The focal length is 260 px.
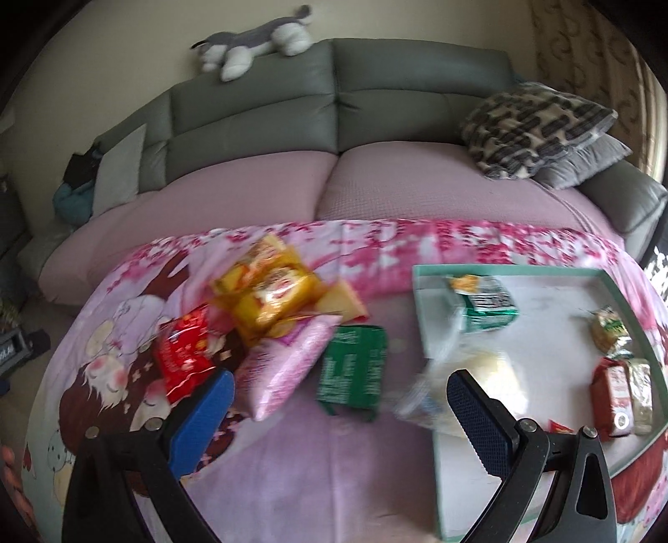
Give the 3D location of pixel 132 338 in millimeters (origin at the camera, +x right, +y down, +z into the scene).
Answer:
(-247, 52, 231)

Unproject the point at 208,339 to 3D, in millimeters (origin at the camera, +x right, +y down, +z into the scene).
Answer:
(-132, 45, 234)

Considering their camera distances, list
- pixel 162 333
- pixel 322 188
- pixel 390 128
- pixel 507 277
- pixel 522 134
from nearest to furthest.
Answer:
pixel 162 333, pixel 507 277, pixel 522 134, pixel 322 188, pixel 390 128

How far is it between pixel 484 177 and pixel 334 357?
0.50 m

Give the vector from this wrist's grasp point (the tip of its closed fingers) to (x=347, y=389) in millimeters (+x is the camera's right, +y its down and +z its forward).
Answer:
(5, 27, 35)

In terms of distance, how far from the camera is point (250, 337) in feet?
0.69

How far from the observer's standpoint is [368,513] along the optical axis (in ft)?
0.39

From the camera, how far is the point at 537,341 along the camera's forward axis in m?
0.19

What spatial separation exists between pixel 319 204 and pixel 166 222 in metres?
0.37

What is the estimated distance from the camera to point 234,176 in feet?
2.11

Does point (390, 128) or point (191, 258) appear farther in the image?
point (390, 128)

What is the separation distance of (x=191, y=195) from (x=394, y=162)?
545 millimetres

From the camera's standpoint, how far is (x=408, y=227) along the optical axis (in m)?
0.34

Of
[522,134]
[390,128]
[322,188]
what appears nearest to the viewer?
[522,134]

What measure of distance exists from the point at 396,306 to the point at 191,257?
30.3 centimetres

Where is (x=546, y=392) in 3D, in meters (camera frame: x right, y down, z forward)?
(0.174, 0.082, 0.151)

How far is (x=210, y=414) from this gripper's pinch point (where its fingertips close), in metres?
0.07

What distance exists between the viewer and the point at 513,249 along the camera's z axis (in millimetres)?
285

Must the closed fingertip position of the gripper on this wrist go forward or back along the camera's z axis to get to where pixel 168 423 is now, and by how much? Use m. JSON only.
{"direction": "back", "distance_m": 0.068}

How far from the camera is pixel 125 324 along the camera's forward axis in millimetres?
243

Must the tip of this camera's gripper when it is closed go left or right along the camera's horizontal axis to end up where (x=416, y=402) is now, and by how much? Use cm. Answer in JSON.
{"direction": "right", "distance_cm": 4.1}

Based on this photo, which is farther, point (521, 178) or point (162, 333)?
point (521, 178)

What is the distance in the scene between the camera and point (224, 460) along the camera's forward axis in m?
0.15

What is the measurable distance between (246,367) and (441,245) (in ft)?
0.84

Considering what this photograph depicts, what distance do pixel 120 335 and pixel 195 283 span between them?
12.5 cm

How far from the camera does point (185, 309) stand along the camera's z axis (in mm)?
261

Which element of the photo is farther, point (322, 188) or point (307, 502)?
point (322, 188)
